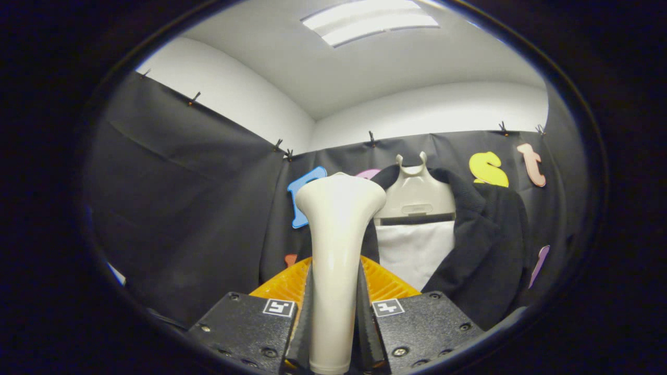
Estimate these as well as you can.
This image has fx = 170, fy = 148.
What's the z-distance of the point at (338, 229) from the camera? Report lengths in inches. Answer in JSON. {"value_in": 4.7}
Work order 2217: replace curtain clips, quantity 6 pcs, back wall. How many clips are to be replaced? The work order calls for 6 pcs.
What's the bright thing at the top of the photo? A ceiling light
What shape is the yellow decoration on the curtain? It's shaped like a letter S.
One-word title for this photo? Gripper
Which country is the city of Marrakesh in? Marrakesh is in Morocco.
